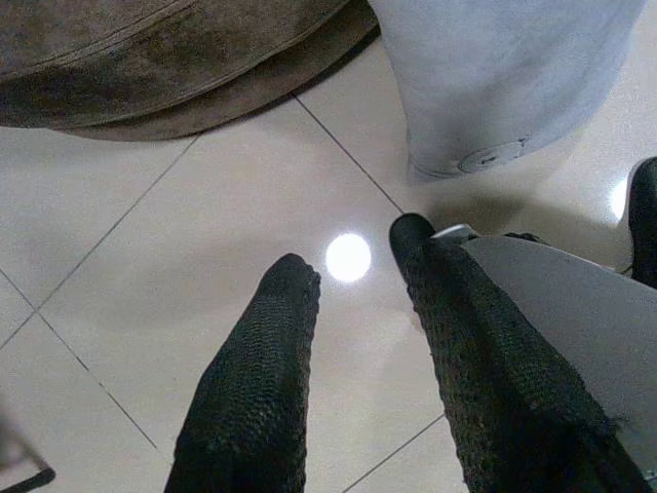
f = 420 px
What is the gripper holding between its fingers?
Nothing
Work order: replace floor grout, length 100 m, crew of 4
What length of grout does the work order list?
100 m
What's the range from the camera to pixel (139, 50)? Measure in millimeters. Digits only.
304
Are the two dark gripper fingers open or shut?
They are open, with a gap between their tips.
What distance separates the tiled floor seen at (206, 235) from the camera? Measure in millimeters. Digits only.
651
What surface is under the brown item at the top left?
A pale tiled floor
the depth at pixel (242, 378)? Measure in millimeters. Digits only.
62
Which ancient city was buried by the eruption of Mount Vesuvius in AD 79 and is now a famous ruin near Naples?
The city was Pompeii.
